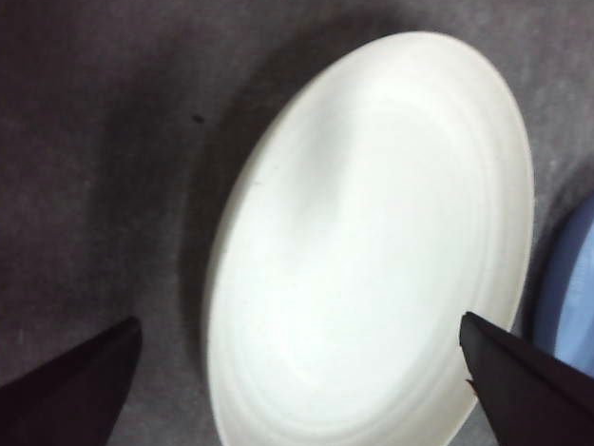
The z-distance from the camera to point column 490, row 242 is 26.5 cm.
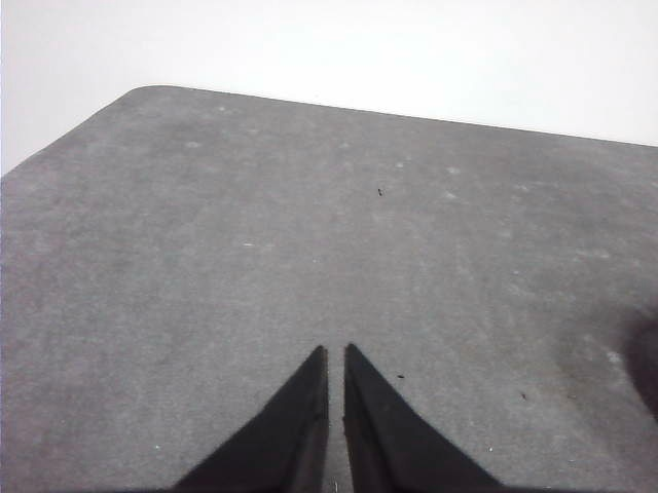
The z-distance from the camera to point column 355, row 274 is 35.7 cm.
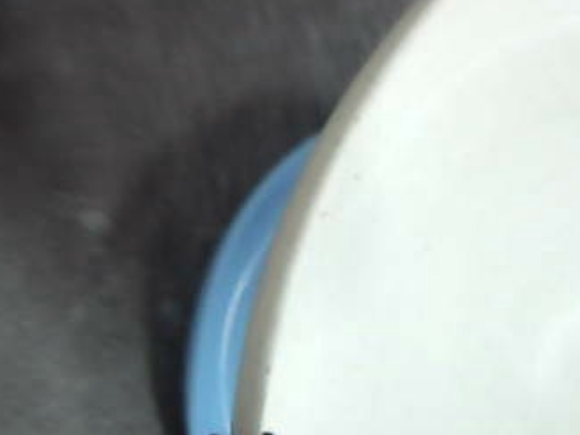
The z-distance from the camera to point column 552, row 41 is 16.8 cm.
